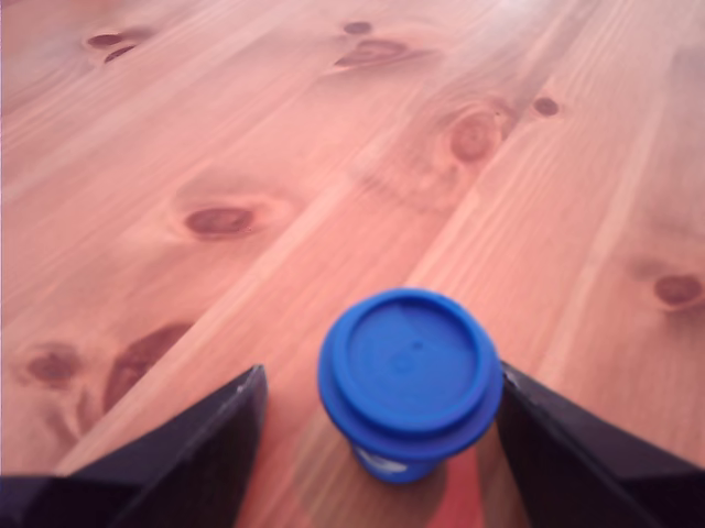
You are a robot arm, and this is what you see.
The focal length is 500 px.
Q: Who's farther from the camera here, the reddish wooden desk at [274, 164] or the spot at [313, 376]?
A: the reddish wooden desk at [274, 164]
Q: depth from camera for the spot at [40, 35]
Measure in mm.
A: about 258 millimeters
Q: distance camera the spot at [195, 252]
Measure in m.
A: about 0.167 meters
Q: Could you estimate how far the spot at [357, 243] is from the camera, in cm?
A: about 17.0 centimeters
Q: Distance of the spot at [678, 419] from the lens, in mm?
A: about 132 millimeters
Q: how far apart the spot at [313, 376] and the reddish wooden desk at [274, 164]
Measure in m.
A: about 0.093 meters
